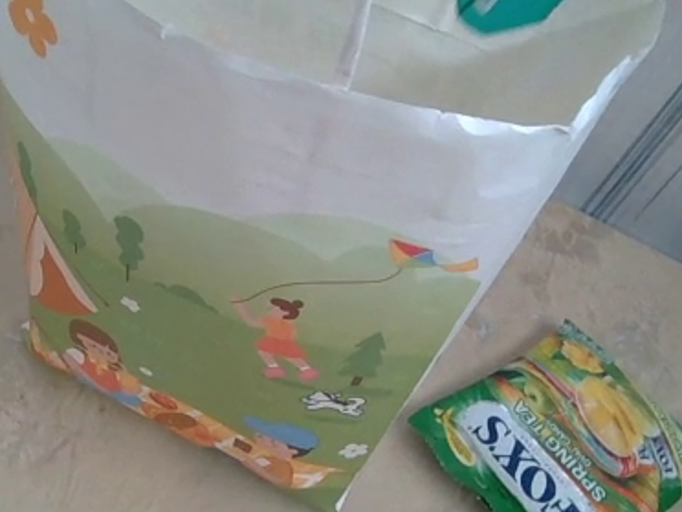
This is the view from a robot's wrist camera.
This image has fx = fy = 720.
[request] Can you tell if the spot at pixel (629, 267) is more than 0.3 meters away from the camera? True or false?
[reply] True.
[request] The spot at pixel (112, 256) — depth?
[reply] 26.1 centimeters or so.
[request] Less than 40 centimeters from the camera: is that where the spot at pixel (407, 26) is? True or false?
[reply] True.
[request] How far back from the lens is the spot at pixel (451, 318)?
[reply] It's about 25.4 centimeters away.
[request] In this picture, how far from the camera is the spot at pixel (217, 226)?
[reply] Close to 22.6 centimeters.
